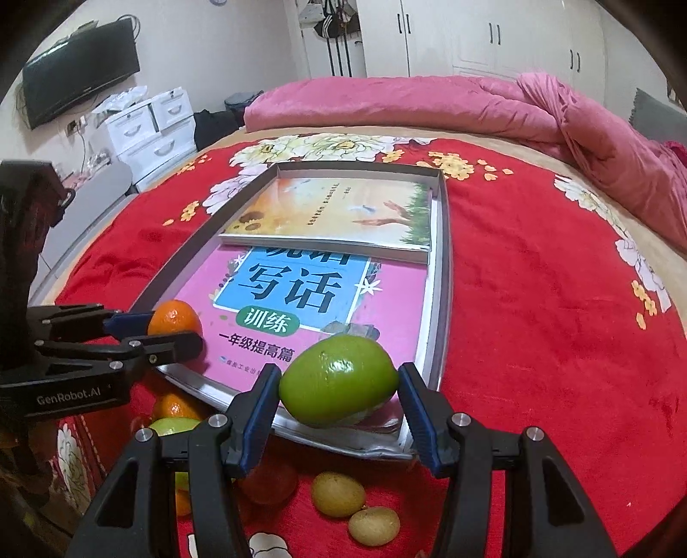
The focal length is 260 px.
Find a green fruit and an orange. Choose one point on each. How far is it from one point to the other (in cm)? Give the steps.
Green fruit: pixel (339, 379), depth ≈ 9.7 cm
Orange: pixel (174, 318), depth ≈ 14.8 cm
Difference in the image plane ≈ 11.0 cm
Depth difference = 14.8 − 9.7 = 5.1 cm
Straight-line distance = √(difference in the image plane² + depth difference²) = √(11.0² + 5.1²) = 12.1 cm
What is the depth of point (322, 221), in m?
0.24
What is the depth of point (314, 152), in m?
0.40
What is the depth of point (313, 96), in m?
0.59
